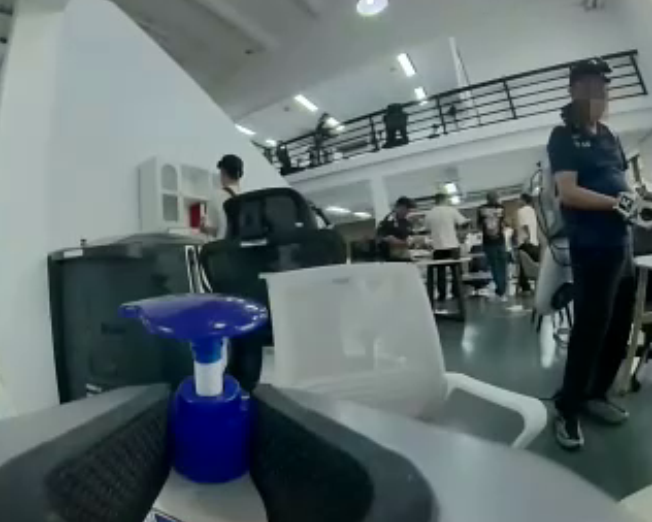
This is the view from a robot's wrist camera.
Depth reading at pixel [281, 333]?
79 cm
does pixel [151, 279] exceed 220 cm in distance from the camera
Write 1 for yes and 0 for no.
0
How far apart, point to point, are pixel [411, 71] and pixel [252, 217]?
674 cm
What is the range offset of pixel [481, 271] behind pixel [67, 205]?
426 cm
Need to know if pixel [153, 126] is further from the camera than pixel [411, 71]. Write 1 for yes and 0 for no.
0
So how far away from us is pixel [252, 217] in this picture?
93 cm
